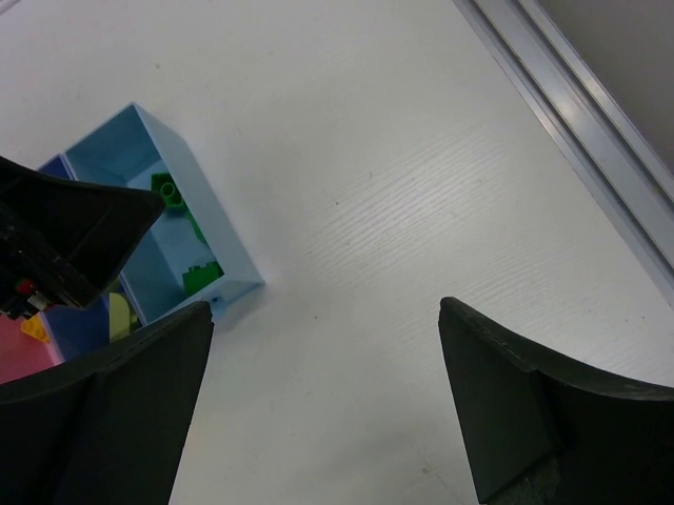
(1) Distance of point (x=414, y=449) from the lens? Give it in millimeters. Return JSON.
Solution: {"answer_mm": 327}
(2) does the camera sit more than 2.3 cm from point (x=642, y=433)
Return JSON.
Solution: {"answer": true}
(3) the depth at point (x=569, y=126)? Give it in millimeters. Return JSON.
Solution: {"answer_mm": 345}
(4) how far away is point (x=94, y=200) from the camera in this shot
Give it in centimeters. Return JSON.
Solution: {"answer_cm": 22.2}
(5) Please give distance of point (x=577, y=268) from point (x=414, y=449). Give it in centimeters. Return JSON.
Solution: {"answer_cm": 19.1}
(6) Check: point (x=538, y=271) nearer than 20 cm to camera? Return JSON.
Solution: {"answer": false}
